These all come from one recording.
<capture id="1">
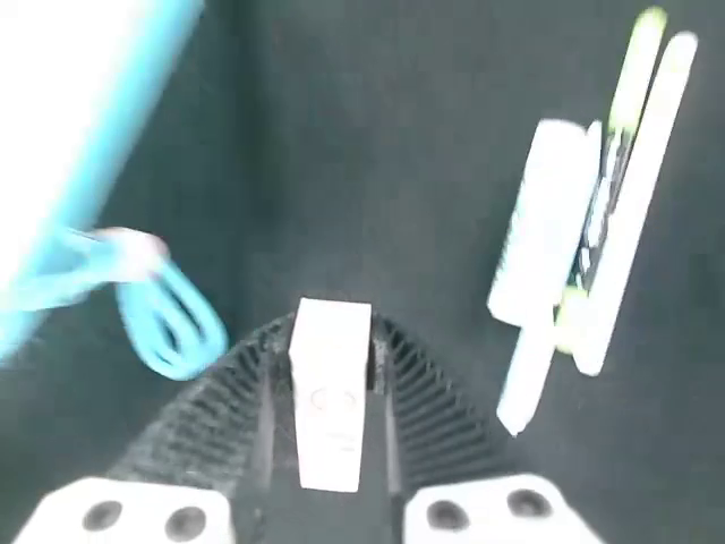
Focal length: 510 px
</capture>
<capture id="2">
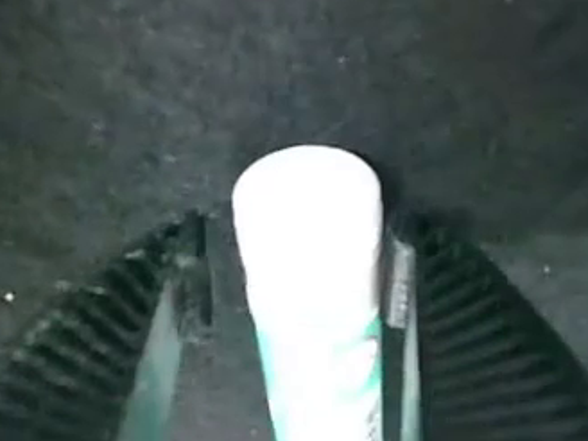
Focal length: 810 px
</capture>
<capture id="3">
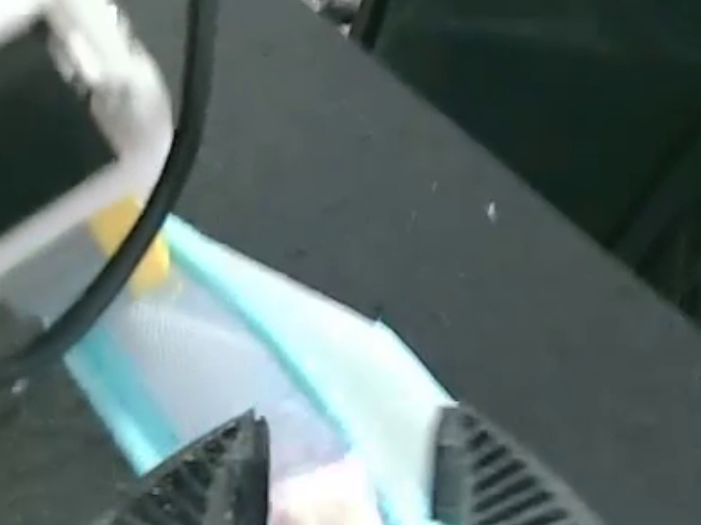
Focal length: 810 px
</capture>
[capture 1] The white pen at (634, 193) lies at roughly 23 cm from the camera.
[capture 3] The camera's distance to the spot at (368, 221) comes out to 39 cm.
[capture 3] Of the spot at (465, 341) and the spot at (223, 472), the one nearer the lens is the spot at (223, 472).
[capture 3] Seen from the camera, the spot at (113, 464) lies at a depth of 27 cm.
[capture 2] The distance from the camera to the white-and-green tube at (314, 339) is 13 cm.
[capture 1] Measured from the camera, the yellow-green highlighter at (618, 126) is 22 cm away.
